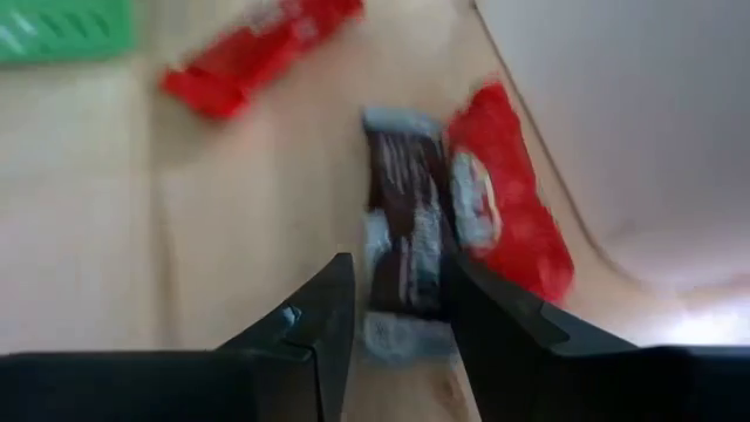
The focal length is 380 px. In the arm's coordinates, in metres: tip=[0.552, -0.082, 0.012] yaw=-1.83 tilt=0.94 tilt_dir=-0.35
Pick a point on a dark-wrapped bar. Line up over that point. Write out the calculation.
Dark-wrapped bar: pixel (403, 235)
Going straight down, the gripper lands at: (408, 272)
Error right in the image ≈ -0.002 m
Error up in the image ≈ 0.009 m
Image right, in the arm's axes = (cos(yaw), sin(yaw)) = (cos(-1.83), sin(-1.83)) = (-0.256, -0.967)
Image up, in the arm's axes = (-sin(yaw), cos(yaw)) = (0.967, -0.256)
Move = error right × image right + error up × image up = -0.002 × (-0.256, -0.967) + 0.009 × (0.967, -0.256) = (0.009, 0.000) m
Target = tip + move = (0.552, -0.082) + (0.009, 0.000) = (0.561, -0.082) m
Distance to move = √(0.009² + 0.000²) = 0.009 m
Already lined up (within 0.02 m)? 0.009 < 0.02, so yes
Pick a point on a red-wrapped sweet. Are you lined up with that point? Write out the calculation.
Red-wrapped sweet: pixel (505, 201)
Going straight down, the gripper lands at: (408, 272)
Error right in the image ≈ 0.029 m
Error up in the image ≈ 0.021 m
Image right, in the arm's axes = (cos(yaw), sin(yaw)) = (cos(-1.83), sin(-1.83)) = (-0.256, -0.967)
Image up, in the arm's axes = (-sin(yaw), cos(yaw)) = (0.967, -0.256)
Move = error right × image right + error up × image up = 0.029 × (-0.256, -0.967) + 0.021 × (0.967, -0.256) = (0.013, -0.033) m
Target = tip + move = (0.552, -0.082) + (0.013, -0.033) = (0.565, -0.115) m
Distance to move = √(0.013² + (-0.033)²) = 0.035 m
Lined up (within 0.02 m)? 0.035 ≥ 0.02, so no
